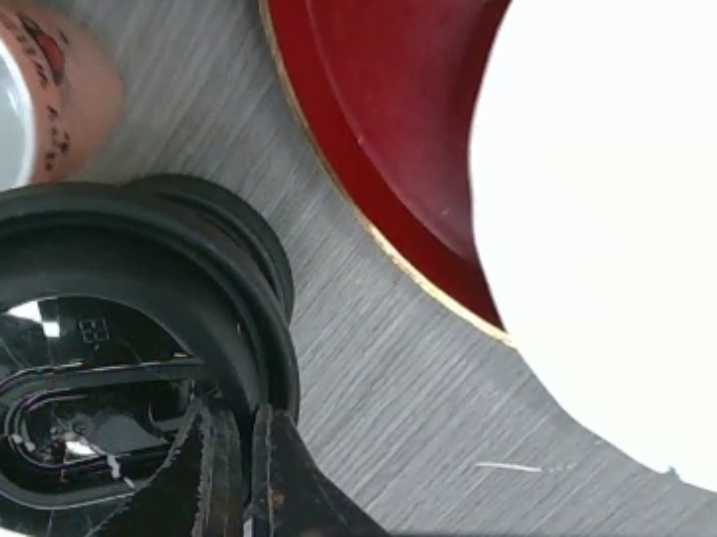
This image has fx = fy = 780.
(1) I'd like the distance from the camera to point (x=349, y=111). Give it in metres.
Solution: 0.263
(2) Is point (x=418, y=0) less than 0.4 meters away from where the picture was taken? Answer yes or no.
Solution: yes
(3) Looking at this photo, what's the depth of point (x=317, y=413) in metres?
Solution: 0.306
(4) In the actual world, point (x=317, y=413) is how far from point (x=418, y=0) in metres?
Solution: 0.155
(5) How far away from the viewer does point (x=363, y=2) sit in metres?
Solution: 0.254
(6) How far does point (x=654, y=304) sit from point (x=333, y=290) in metres?
Solution: 0.107
(7) Tell me the distance from the viewpoint to point (x=654, y=304). Give it in metres.
Solution: 0.250
(8) Looking at this photo, what's the depth of point (x=666, y=262) in metres?
Solution: 0.253
